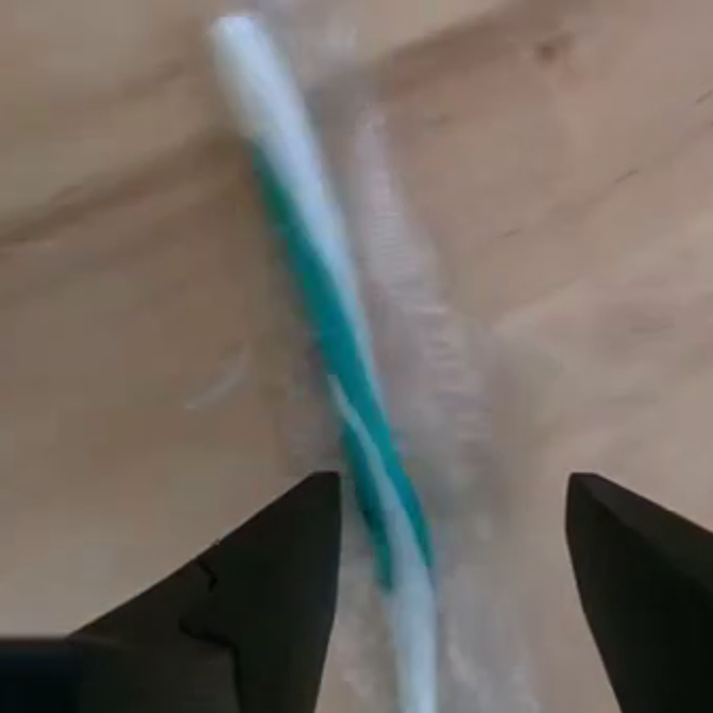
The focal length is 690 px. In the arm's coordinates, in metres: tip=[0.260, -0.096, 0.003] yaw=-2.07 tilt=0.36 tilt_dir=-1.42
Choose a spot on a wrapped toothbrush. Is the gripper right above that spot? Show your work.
Wrapped toothbrush: pixel (339, 384)
Going straight down, the gripper lands at: (429, 486)
Error right in the picture ≈ -0.016 m
Error up in the picture ≈ 0.020 m
Picture right, in the arm's axes = (cos(yaw), sin(yaw)) = (cos(-2.07), sin(-2.07)) = (-0.479, -0.878)
Picture up, in the arm's axes = (-sin(yaw), cos(yaw)) = (0.878, -0.479)
Move = error right × picture right + error up × picture up = -0.016 × (-0.479, -0.878) + 0.020 × (0.878, -0.479) = (0.025, 0.004) m
Goal = tip + move = (0.260, -0.096) + (0.025, 0.004) = (0.285, -0.092) m
Distance to move = √(0.025² + 0.004²) = 0.025 m
Lined up (within 0.02 m)? 0.025 ≥ 0.02, so no
